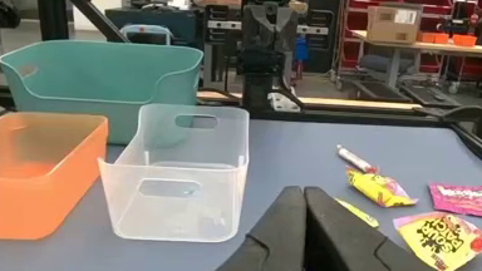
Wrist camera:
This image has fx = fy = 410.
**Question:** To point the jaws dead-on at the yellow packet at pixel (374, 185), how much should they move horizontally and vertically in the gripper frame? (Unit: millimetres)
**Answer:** The gripper should go 118 millimetres right and 175 millimetres down.

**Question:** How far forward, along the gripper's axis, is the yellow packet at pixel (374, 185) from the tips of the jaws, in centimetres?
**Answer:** Roughly 34.0 centimetres ahead of the tips.

